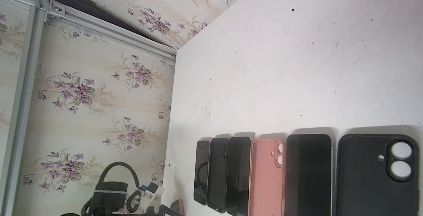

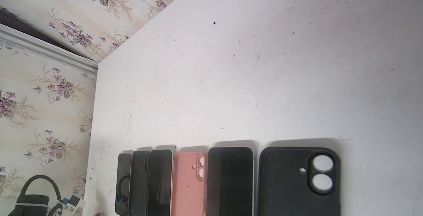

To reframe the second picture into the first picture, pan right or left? left
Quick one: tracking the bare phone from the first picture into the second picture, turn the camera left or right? left
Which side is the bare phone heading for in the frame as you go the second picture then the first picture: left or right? right
